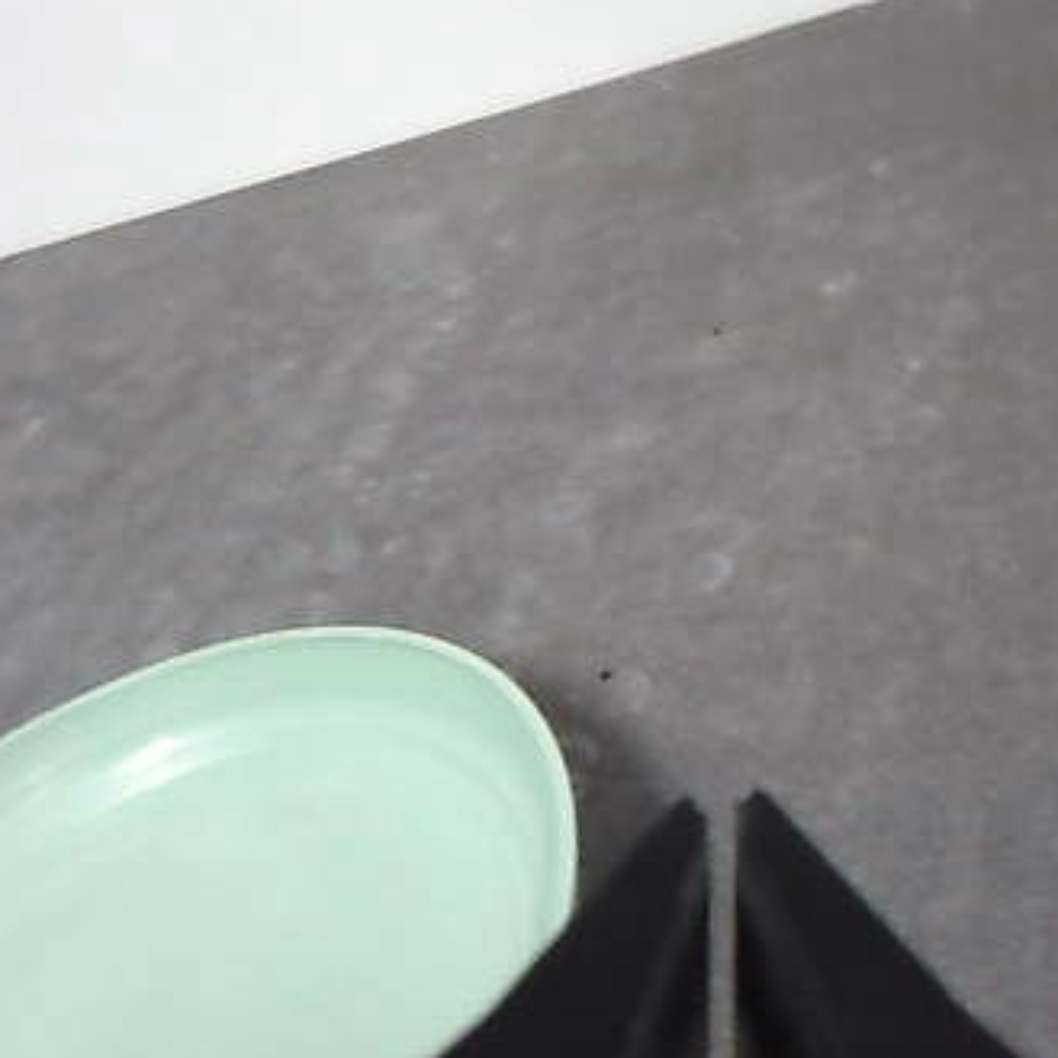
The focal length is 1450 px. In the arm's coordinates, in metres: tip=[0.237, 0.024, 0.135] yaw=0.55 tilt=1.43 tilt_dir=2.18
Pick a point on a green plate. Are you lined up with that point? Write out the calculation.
Green plate: at (110, 969)
Going straight down, the gripper lands: below the image
Gap right in the image: about -0.177 m
Gap up in the image: about 0.128 m
Image right, in the arm's axes = (cos(yaw), sin(yaw)) = (cos(0.55), sin(0.55)) = (0.853, 0.523)
Image up, in the arm's axes = (-sin(yaw), cos(yaw)) = (-0.523, 0.853)
Move = gap right * image right + gap up * image up = -0.177 * (0.853, 0.523) + 0.128 * (-0.523, 0.853) = (-0.218, 0.017) m
Target = tip + move = (0.237, 0.024) + (-0.218, 0.017) = (0.019, 0.041) m
Length of the move = sqrt((-0.218)^2 + 0.017^2) = 0.219 m
Lined up (within 0.02 m)? 0.219 >= 0.02, so no
